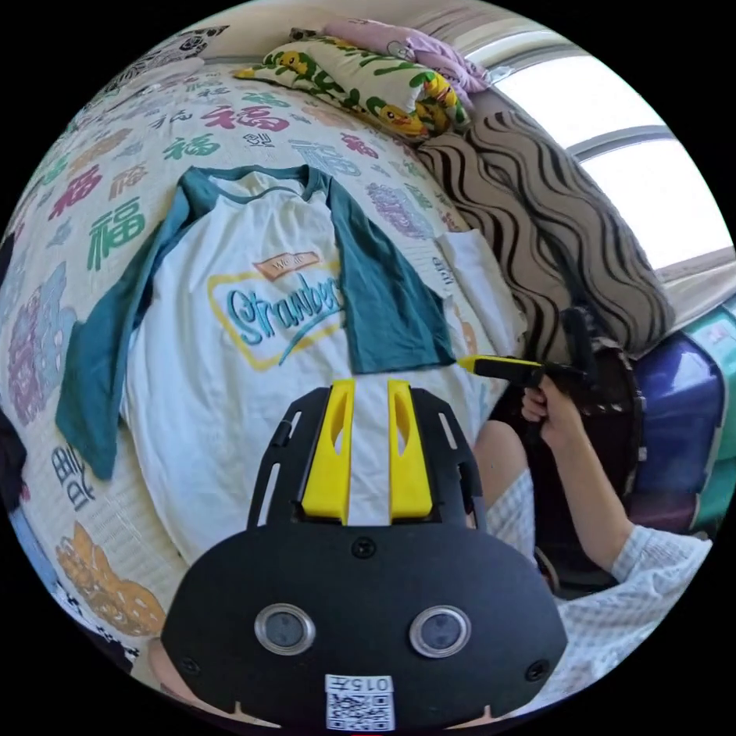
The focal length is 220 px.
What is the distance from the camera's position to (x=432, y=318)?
1.113 ft

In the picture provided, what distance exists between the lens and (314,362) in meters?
0.223

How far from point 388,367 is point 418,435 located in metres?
0.189

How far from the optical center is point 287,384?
0.670ft

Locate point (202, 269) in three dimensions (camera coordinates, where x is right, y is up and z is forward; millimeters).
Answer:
(-171, 103, 176)

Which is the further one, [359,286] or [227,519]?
[359,286]

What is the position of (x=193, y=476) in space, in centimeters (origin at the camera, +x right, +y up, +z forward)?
(-15.3, -9.3, 14.0)

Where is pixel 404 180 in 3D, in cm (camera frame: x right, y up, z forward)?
(10.0, 52.3, 47.5)

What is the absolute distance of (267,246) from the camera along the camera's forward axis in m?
0.221

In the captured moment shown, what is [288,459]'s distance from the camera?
7.3cm

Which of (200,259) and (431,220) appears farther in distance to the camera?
(431,220)

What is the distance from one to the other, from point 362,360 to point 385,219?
29.7 centimetres

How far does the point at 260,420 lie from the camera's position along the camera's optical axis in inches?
7.22

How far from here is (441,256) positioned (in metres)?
0.440

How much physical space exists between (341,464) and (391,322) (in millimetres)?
240

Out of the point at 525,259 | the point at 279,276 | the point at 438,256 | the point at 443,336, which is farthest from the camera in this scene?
the point at 525,259

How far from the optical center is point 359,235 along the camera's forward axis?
0.969 feet

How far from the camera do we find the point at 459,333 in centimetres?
38.4

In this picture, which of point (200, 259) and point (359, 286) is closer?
point (200, 259)

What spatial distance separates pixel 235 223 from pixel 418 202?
472mm

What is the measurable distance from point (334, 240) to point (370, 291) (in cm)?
9.2

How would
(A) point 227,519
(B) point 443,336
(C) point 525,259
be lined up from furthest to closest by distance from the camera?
(C) point 525,259
(B) point 443,336
(A) point 227,519

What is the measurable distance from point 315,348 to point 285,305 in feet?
0.185
